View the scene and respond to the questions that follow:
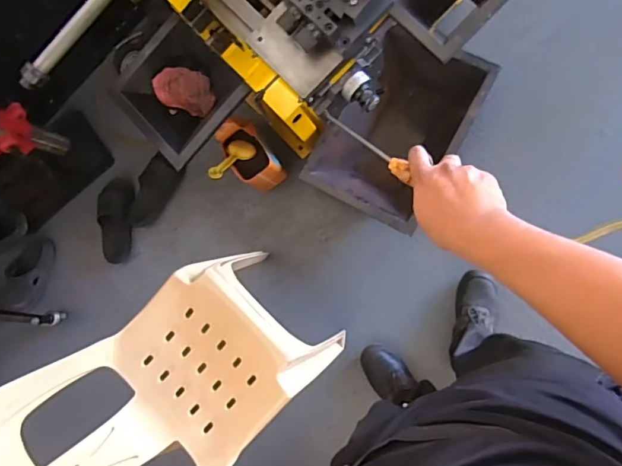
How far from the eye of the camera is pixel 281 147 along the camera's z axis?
1379mm

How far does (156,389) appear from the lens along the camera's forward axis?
1023mm

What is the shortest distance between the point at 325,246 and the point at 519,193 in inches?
22.30

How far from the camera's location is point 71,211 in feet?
4.917

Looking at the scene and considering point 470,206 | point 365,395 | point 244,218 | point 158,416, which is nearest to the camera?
point 470,206

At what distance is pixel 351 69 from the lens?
0.775 m

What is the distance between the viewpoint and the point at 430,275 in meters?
1.305

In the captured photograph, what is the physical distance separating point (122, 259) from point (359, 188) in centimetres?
78.1

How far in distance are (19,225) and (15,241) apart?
59 mm

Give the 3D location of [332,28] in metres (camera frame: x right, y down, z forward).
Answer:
(0.032, -0.308, 0.710)

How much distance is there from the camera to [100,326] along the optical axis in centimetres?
146.4

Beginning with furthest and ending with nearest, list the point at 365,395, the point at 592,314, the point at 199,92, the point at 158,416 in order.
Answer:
the point at 365,395 > the point at 199,92 > the point at 158,416 > the point at 592,314

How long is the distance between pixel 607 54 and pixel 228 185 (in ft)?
3.681

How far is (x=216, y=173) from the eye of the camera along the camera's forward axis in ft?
4.064

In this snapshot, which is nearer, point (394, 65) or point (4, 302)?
point (394, 65)

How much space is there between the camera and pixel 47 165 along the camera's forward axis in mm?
1349

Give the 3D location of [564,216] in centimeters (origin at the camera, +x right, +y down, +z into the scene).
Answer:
(69.4, -4.6, 128.9)

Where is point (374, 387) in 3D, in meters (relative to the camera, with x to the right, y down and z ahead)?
(0.175, 0.423, 1.289)

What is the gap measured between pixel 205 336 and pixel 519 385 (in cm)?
66.7

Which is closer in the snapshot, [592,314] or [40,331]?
[592,314]

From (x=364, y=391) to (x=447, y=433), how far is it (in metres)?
0.952

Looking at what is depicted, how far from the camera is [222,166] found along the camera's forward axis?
1.251m
